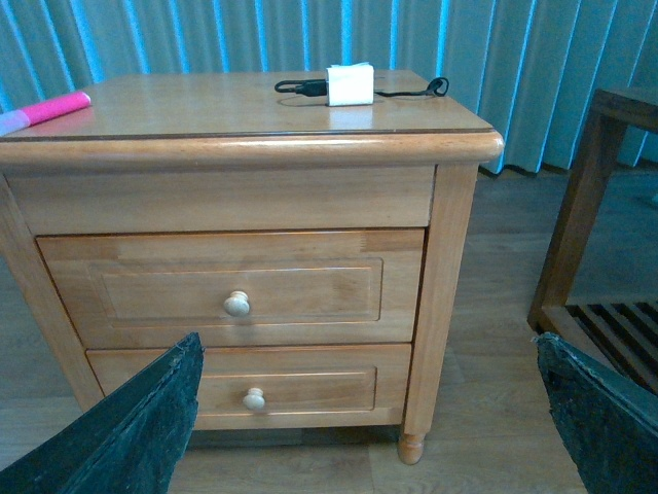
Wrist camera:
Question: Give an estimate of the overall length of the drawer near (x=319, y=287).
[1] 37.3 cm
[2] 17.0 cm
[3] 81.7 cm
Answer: 1

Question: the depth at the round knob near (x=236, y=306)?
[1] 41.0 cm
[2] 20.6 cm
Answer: 1

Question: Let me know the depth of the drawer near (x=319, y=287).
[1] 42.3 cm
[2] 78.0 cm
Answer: 1

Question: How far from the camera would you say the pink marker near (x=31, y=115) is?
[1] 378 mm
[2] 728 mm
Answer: 1

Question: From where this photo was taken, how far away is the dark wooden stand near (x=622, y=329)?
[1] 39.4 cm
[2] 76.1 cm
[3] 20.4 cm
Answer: 2

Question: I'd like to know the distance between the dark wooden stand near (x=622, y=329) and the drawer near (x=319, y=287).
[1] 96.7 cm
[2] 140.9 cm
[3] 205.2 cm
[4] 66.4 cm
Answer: 4

